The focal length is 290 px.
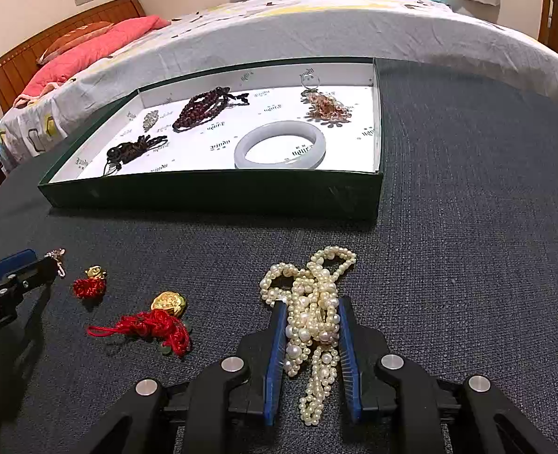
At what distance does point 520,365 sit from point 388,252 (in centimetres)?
9.2

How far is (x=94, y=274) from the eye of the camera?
0.526 ft

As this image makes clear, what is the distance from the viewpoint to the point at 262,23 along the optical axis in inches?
16.16

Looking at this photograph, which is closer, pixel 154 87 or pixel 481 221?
pixel 481 221

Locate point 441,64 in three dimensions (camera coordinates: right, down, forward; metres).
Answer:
(0.252, -0.268, 0.353)

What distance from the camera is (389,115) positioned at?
238 millimetres

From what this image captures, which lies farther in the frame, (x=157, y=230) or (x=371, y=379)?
(x=157, y=230)

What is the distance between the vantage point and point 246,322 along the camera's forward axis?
5.14 inches

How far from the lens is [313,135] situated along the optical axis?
21.4cm

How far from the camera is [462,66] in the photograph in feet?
1.12

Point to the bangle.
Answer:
[280,146]

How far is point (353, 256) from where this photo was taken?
140mm

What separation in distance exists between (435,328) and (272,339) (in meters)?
0.07

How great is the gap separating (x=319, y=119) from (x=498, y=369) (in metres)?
0.23

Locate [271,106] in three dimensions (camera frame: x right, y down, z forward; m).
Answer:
(-0.009, -0.122, 0.275)

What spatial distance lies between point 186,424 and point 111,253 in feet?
0.54

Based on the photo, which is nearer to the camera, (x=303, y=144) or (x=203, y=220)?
(x=203, y=220)

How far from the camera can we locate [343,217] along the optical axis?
157 millimetres
